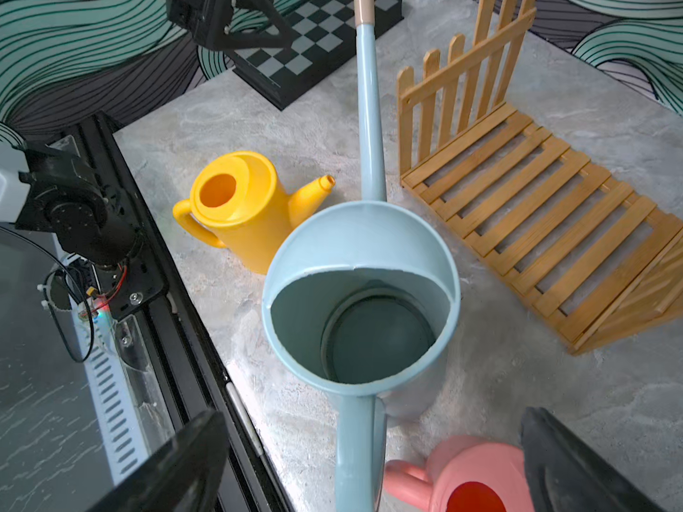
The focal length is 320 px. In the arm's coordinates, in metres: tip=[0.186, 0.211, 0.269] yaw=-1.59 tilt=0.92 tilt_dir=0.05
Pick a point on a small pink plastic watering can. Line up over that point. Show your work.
Small pink plastic watering can: at (470, 489)
Spot straight below the gripper: (381, 419)
Error right in the image ≈ 0.054 m
Error up in the image ≈ -0.039 m
Image right, in the arm's axes = (cos(yaw), sin(yaw)) = (cos(-1.59), sin(-1.59)) = (-0.019, -1.000)
Image up, in the arm's axes = (-sin(yaw), cos(yaw)) = (1.000, -0.019)
Move = error right * image right + error up * image up = 0.054 * (-0.019, -1.000) + (-0.039) * (1.000, -0.019) = (-0.040, -0.053) m
Goal = tip + move = (0.186, 0.211) + (-0.040, -0.053) = (0.146, 0.158) m
Length of the move = sqrt((-0.040)^2 + (-0.053)^2) = 0.066 m
Lined up before the move (within 0.02 m)? 0.066 >= 0.02, so no
